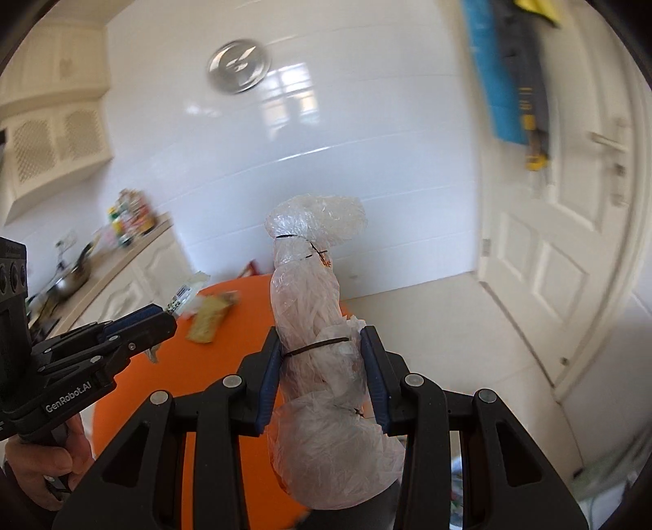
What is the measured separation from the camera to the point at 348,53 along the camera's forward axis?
85.5 cm

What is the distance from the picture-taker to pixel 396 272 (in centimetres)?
147.7

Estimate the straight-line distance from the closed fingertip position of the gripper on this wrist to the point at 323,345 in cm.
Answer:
2.4

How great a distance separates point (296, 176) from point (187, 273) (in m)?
0.865

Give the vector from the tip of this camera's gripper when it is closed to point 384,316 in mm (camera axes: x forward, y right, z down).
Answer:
(1237, 363, 230)

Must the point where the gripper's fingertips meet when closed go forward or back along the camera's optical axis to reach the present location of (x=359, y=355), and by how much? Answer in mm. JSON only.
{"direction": "back", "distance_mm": 22}

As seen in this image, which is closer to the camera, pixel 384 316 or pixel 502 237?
pixel 502 237

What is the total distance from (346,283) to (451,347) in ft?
2.363

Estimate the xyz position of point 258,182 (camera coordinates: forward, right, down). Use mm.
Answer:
(1200, -311, -436)

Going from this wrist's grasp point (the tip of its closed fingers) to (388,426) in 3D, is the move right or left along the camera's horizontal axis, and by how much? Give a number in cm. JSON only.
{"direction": "right", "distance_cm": 2.0}

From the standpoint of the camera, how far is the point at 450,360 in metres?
1.001

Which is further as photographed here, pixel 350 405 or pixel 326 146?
pixel 326 146

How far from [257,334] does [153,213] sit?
1283mm

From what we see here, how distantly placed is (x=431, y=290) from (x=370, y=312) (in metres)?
0.416

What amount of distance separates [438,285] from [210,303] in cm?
138.4

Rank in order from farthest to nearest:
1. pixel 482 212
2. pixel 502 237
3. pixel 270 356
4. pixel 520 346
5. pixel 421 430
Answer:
pixel 482 212, pixel 502 237, pixel 520 346, pixel 270 356, pixel 421 430

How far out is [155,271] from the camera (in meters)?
1.106

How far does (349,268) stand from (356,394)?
137.4 cm

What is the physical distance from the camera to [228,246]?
4.521 feet

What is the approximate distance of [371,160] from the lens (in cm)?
114.6

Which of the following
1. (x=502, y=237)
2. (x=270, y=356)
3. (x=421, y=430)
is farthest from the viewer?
(x=502, y=237)

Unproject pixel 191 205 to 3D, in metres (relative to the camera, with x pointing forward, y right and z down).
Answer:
(1.244, -0.714, -0.350)

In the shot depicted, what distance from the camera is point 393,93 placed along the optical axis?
0.957m

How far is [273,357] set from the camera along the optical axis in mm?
97

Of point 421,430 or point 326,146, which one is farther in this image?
point 326,146

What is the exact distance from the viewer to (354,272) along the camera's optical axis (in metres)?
1.473

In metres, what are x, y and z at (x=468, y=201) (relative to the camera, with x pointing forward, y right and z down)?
(1.222, 0.853, -0.385)
